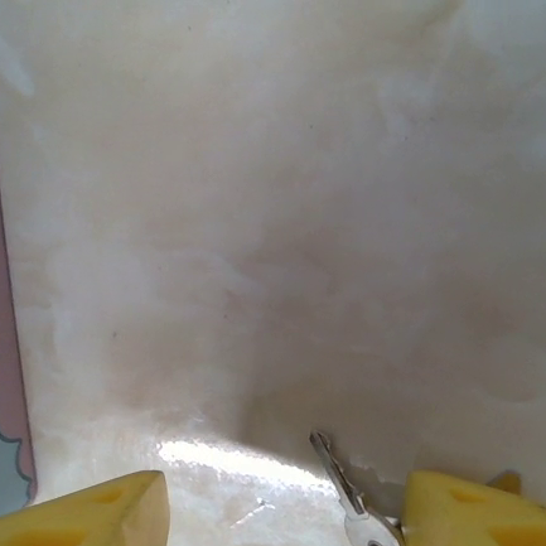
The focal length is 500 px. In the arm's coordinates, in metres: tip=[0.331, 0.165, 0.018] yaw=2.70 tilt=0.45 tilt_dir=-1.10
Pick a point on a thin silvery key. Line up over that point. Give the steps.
Thin silvery key: pixel (338, 484)
Where the gripper would land: (302, 472)
Error right in the image ≈ 0.007 m
Error up in the image ≈ -0.001 m
Image right, in the arm's axes = (cos(yaw), sin(yaw)) = (cos(2.70), sin(2.70)) = (-0.904, 0.427)
Image up, in the arm's axes = (-sin(yaw), cos(yaw)) = (-0.427, -0.904)
Move = error right × image right + error up × image up = 0.007 × (-0.904, 0.427) + (-0.001) × (-0.427, -0.904) = (-0.006, 0.004) m
Goal = tip + move = (0.331, 0.165) + (-0.006, 0.004) = (0.325, 0.169) m
Length of the move = √((-0.006)² + 0.004²) = 0.007 m
Lined up to begin with (within 0.02 m)? 0.007 < 0.02, so yes
